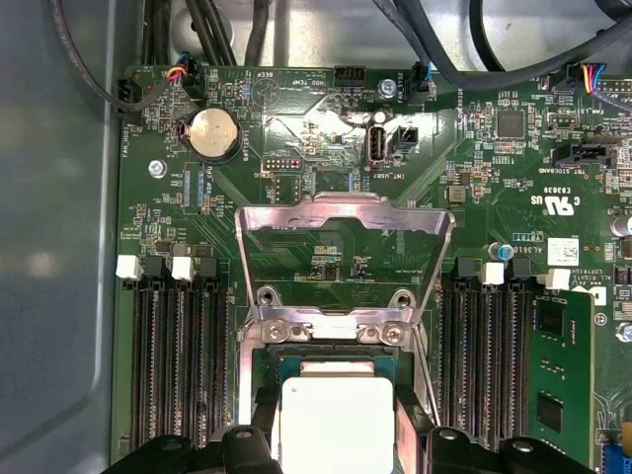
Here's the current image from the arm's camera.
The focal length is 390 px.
depth at the spot at (438, 49) (cm) = 13
the spot at (180, 204) z distance from camera (cm) = 16
deeper object, the spot at (411, 404) vs the spot at (541, 174) = spot at (541, 174)
the spot at (141, 226) distance from lens (cm) = 16
the spot at (192, 311) distance to camera (cm) = 16
the spot at (401, 131) depth (from camera) (cm) = 15
dist the spot at (401, 131) to the spot at (438, 49) (cm) = 3
